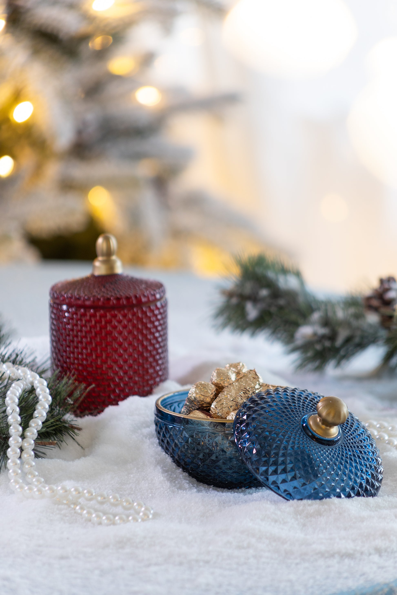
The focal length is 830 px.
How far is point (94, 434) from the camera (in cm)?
64.0
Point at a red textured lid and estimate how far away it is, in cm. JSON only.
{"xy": [106, 291], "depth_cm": 69.0}
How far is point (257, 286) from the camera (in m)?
0.84
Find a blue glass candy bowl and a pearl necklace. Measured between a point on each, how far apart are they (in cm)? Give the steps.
Blue glass candy bowl: pixel (274, 445), depth ≈ 53.1 cm
Pearl necklace: pixel (28, 457), depth ≈ 58.1 cm
Difference in the image plane ≈ 16.8 cm
Depth difference = 58.1 − 53.1 = 5.0 cm
Distance = √(difference in the image plane² + depth difference²) = √(16.8² + 5.0²) = 17.5 cm
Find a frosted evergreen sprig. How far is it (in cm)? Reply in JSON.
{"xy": [300, 315], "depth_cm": 82.8}
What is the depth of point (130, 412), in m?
0.65
